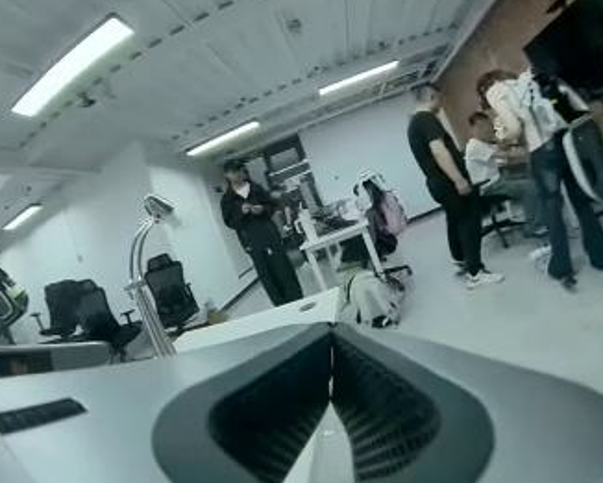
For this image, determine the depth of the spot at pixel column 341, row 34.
9.0 ft.

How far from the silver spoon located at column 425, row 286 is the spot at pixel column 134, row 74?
I can't find the silver spoon in this picture.

